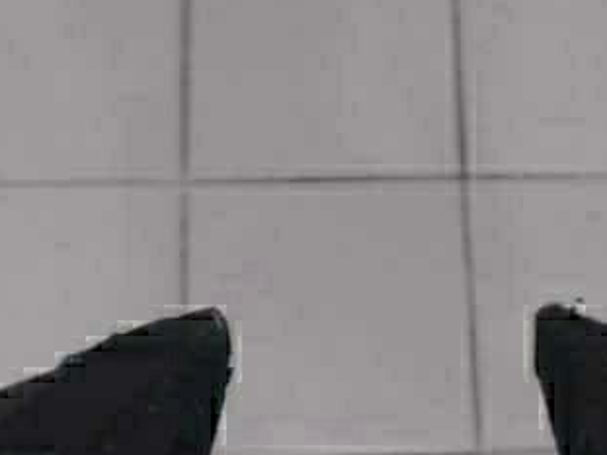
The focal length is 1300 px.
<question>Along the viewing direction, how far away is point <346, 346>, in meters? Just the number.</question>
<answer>1.320</answer>
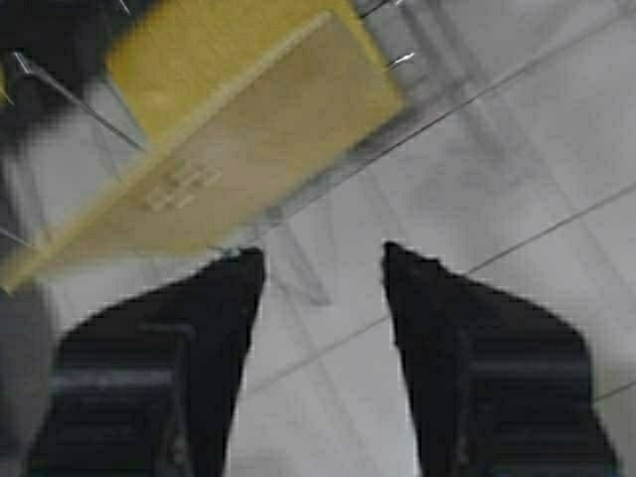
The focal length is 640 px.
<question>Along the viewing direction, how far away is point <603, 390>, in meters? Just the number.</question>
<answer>1.092</answer>
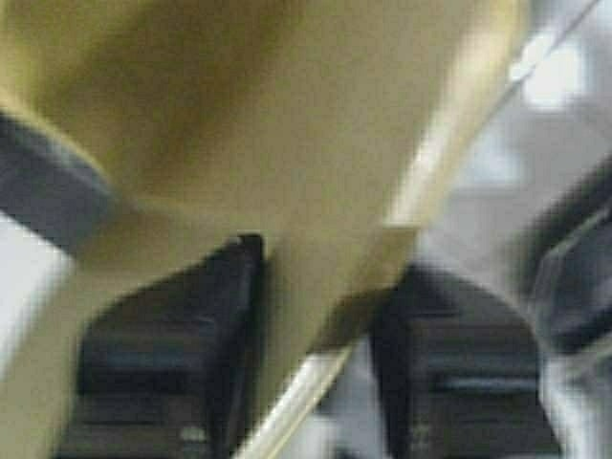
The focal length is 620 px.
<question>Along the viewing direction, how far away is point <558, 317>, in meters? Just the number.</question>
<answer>1.091</answer>
